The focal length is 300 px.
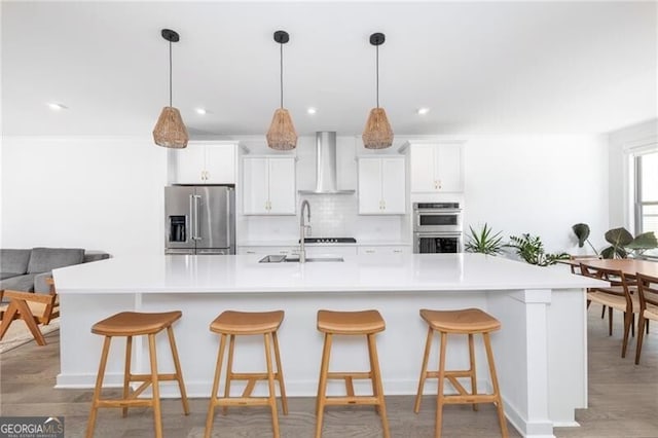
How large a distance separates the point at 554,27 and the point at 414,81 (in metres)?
1.13

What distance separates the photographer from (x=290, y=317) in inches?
80.0

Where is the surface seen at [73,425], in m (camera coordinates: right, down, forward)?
(-1.52, 1.23, 1.82)

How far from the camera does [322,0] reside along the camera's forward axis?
1875 mm

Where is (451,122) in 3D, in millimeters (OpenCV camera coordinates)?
(1738, -1360, 4305)

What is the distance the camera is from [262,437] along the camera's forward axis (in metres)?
1.70

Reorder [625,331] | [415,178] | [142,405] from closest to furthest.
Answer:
1. [142,405]
2. [625,331]
3. [415,178]

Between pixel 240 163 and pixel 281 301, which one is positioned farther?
pixel 240 163

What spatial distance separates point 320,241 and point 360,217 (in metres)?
0.88

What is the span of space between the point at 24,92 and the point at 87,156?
190cm

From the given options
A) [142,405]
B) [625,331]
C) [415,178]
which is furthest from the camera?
[415,178]

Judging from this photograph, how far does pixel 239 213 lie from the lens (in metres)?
4.47

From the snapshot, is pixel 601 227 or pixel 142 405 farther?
pixel 601 227

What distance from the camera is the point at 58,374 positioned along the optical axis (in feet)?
7.69

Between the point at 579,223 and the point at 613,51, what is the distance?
3394mm

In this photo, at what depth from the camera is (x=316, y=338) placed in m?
2.04

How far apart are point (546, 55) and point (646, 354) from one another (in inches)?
108

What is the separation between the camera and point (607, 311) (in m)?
3.94

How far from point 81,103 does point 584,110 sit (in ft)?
20.1

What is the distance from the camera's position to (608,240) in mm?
4199

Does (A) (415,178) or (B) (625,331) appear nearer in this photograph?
(B) (625,331)

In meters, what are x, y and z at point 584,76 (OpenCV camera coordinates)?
(2.48, -1.38, 2.95)

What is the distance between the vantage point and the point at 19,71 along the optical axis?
108 inches
